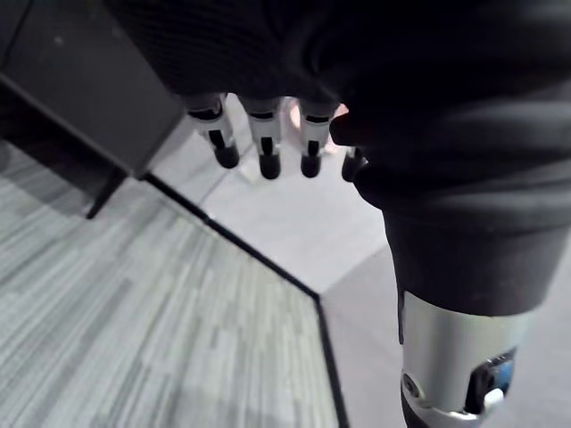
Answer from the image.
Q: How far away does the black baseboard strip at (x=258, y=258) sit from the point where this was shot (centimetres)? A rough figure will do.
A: Approximately 146 centimetres.
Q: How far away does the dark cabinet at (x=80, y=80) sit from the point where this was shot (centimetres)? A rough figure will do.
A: Approximately 64 centimetres.
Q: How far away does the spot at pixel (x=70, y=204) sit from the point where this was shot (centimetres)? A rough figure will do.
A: Approximately 84 centimetres.
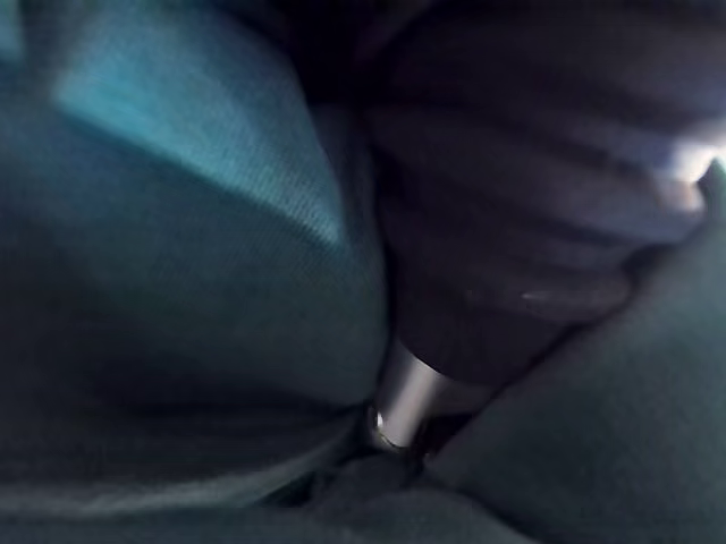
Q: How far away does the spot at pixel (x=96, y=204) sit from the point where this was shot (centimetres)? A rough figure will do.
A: Approximately 6 centimetres.
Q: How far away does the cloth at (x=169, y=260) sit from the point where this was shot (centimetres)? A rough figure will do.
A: Approximately 7 centimetres.
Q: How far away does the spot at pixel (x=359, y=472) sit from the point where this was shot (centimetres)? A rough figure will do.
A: Approximately 8 centimetres.
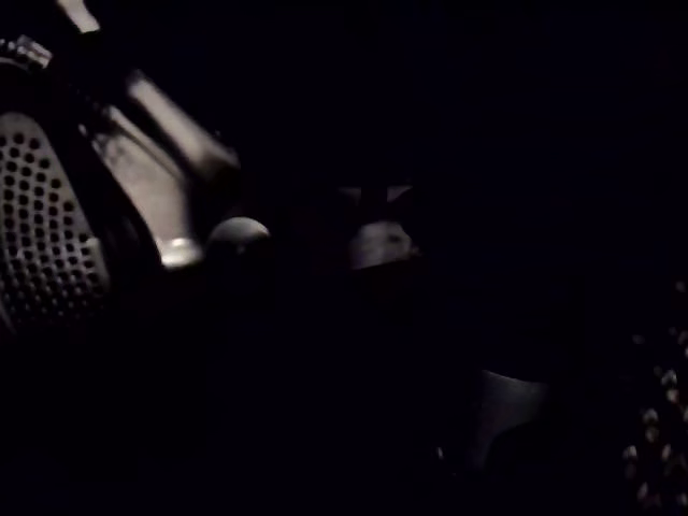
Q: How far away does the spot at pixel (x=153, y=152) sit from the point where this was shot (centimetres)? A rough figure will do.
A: Approximately 14 centimetres.
